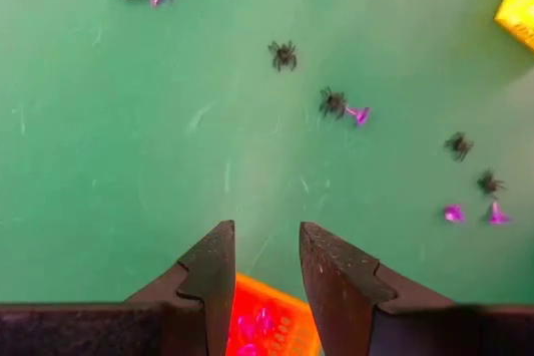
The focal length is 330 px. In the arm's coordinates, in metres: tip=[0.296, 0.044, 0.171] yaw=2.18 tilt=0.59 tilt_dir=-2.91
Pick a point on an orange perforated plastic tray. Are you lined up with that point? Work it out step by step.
Orange perforated plastic tray: pixel (273, 329)
Where the gripper would land: (203, 239)
Gap right in the image ≈ 0.059 m
Gap up in the image ≈ -0.074 m
Image right, in the arm's axes = (cos(yaw), sin(yaw)) = (cos(2.18), sin(2.18)) = (-0.572, 0.820)
Image up, in the arm's axes = (-sin(yaw), cos(yaw)) = (-0.820, -0.572)
Move = gap right × image right + gap up × image up = 0.059 × (-0.572, 0.820) + (-0.074) × (-0.820, -0.572) = (0.027, 0.091) m
Goal = tip + move = (0.296, 0.044) + (0.027, 0.091) = (0.323, 0.135) m
Distance to move = √(0.027² + 0.091²) = 0.095 m
Lined up (within 0.02 m)? 0.095 ≥ 0.02, so no
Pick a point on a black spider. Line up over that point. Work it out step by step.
Black spider: pixel (284, 59)
Where the gripper would land: (203, 239)
Gap right in the image ≈ 0.075 m
Gap up in the image ≈ 0.174 m
Image right, in the arm's axes = (cos(yaw), sin(yaw)) = (cos(2.18), sin(2.18)) = (-0.572, 0.820)
Image up, in the arm's axes = (-sin(yaw), cos(yaw)) = (-0.820, -0.572)
Move = gap right × image right + gap up × image up = 0.075 × (-0.572, 0.820) + 0.174 × (-0.820, -0.572) = (-0.186, -0.038) m
Goal = tip + move = (0.296, 0.044) + (-0.186, -0.038) = (0.110, 0.006) m
Distance to move = √((-0.186)² + (-0.038)²) = 0.190 m
Lined up to begin with (within 0.02 m)? 0.190 ≥ 0.02, so no
